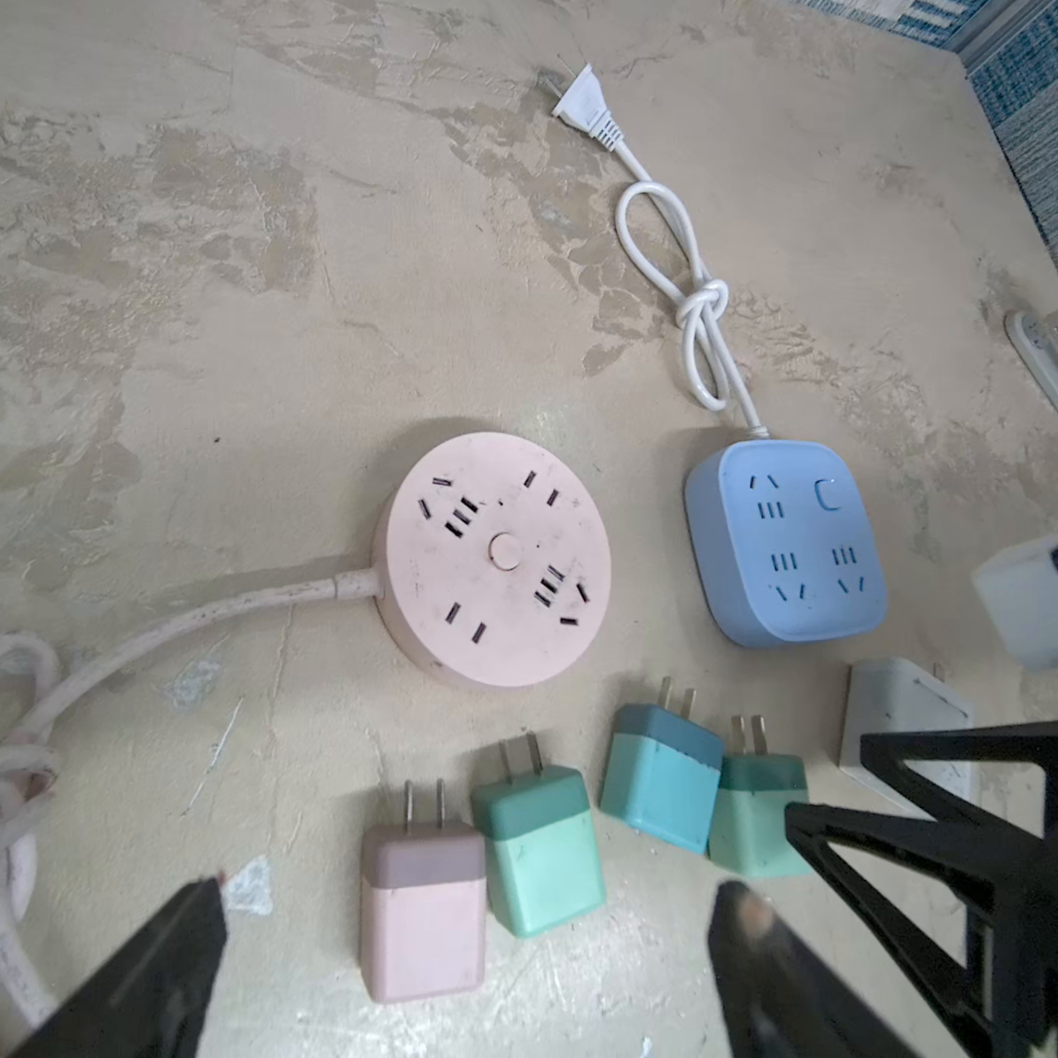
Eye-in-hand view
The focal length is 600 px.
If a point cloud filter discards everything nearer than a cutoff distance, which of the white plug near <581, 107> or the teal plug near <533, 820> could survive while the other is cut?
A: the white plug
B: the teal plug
A
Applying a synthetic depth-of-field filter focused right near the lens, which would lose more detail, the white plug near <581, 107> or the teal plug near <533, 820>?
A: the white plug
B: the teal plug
A
